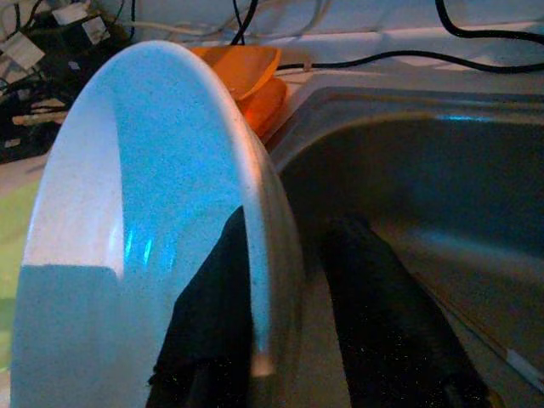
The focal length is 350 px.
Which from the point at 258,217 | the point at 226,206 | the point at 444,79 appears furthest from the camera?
the point at 444,79

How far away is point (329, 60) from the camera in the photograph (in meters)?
0.41

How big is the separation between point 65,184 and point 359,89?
0.33 m

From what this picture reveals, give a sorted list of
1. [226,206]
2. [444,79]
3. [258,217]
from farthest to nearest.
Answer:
1. [444,79]
2. [226,206]
3. [258,217]

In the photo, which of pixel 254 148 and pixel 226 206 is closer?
pixel 254 148

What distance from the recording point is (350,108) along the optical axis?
37.0 centimetres

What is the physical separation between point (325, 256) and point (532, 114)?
316mm

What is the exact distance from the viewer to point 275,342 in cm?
6.1

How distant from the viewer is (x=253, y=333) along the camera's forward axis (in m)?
0.06

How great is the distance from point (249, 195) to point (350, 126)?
310 millimetres

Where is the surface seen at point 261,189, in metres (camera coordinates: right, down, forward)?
(-0.002, -0.002, 0.065)

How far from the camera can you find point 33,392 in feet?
0.50

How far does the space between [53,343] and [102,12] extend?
26.07 inches

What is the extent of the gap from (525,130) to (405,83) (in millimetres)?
134

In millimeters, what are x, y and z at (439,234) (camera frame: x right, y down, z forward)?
(182, 38, 365)

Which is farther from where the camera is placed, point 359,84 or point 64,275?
point 359,84

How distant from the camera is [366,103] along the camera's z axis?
1.216ft

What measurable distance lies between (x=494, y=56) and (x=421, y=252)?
0.21 meters

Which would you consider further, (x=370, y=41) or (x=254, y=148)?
(x=370, y=41)

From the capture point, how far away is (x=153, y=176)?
0.558 ft

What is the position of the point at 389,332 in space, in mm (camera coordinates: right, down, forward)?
(21, 24, 61)

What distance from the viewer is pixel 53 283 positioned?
0.17 metres

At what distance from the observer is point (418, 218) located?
0.36 metres
